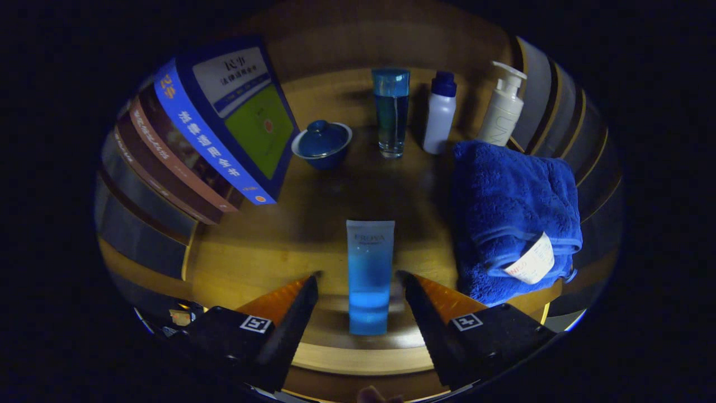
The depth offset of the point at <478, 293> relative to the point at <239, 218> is -4.1in.
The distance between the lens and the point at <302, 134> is 8.9in.
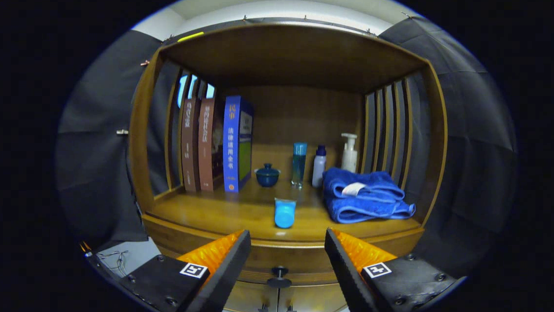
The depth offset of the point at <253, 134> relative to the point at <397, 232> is 13.9in.
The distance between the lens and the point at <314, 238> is 7.7in.
